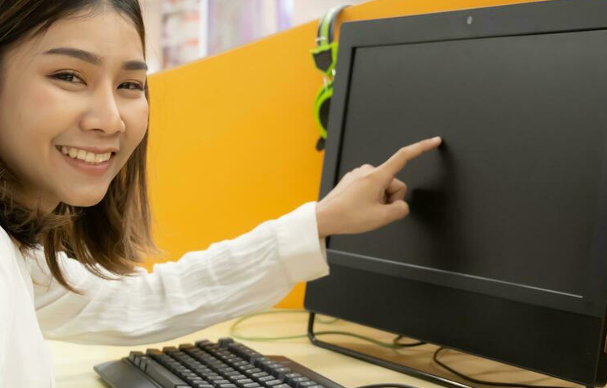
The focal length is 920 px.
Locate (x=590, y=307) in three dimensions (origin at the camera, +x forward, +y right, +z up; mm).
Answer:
(820, 262, -104)

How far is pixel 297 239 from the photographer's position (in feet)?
3.77

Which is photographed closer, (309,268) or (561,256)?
(561,256)

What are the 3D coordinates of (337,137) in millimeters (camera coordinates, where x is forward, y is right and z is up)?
(1229, 46, 76)

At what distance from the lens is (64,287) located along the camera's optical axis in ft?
3.52

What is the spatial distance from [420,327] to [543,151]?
0.26 meters

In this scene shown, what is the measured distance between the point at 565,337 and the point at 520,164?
19 cm

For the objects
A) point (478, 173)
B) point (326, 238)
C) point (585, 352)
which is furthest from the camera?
point (326, 238)

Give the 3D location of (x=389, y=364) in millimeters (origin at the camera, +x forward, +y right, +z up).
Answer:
(1060, 100, -199)

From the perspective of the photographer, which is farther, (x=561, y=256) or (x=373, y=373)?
(x=373, y=373)

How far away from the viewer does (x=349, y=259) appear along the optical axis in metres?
1.17

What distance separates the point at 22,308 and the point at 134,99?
249 millimetres

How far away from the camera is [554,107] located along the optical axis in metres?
0.90

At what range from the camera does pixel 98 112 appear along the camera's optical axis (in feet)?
2.75

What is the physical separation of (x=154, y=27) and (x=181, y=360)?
8.00 m

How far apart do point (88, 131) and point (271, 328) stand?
535 millimetres

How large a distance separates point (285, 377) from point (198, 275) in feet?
1.10

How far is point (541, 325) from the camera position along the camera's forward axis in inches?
34.6

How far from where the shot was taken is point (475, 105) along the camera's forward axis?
1.01m

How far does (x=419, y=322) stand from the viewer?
3.44 ft

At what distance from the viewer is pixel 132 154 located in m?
1.11

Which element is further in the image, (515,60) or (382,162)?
(382,162)

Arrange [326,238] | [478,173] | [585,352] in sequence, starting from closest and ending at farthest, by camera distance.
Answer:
1. [585,352]
2. [478,173]
3. [326,238]
